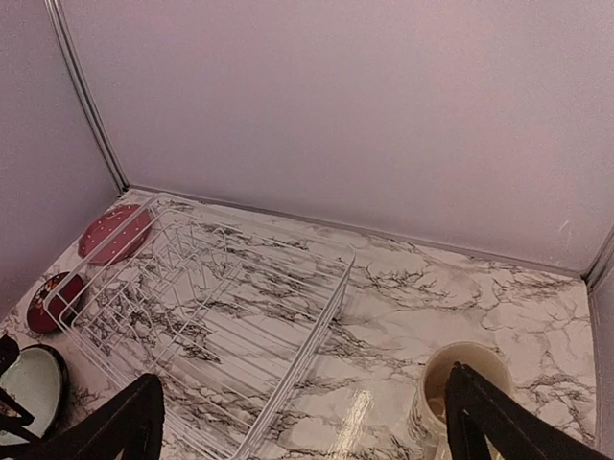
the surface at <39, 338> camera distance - 49.0 cm.
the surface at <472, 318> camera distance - 44.0 cm.
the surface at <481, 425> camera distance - 6.9 cm.
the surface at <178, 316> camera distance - 51.2 cm.
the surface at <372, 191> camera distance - 56.7 cm.
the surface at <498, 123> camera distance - 39.3 cm.
